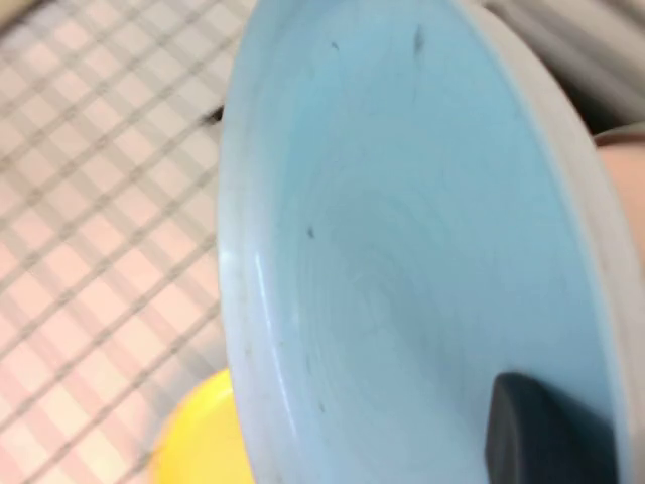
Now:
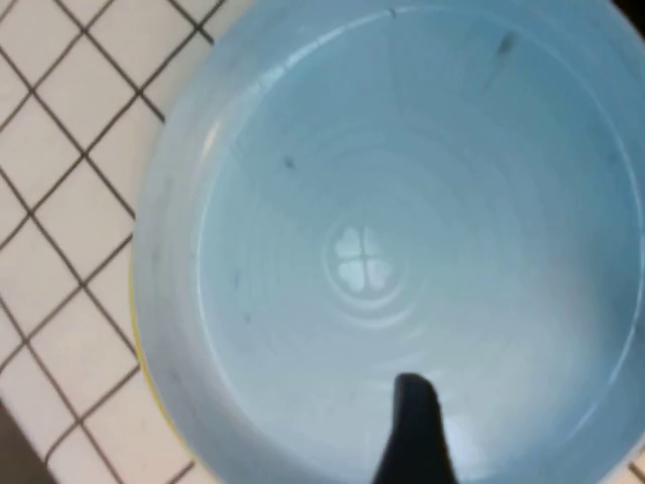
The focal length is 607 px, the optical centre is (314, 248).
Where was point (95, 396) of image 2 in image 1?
out of view
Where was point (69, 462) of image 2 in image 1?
out of view
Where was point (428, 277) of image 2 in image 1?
out of view
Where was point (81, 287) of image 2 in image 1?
out of view
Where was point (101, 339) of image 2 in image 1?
out of view
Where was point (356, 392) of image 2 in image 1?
out of view
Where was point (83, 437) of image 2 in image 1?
out of view
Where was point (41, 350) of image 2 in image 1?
out of view
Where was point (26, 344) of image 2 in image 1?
out of view
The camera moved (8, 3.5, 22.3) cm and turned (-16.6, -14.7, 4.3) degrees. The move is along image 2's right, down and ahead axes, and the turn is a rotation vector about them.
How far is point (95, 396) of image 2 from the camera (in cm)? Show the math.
Same point in image 1: out of view, so can't triangulate
Depth ≈ 30.8 cm
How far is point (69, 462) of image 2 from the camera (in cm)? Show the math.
Same point in image 1: out of view, so can't triangulate
Depth ≈ 31.1 cm
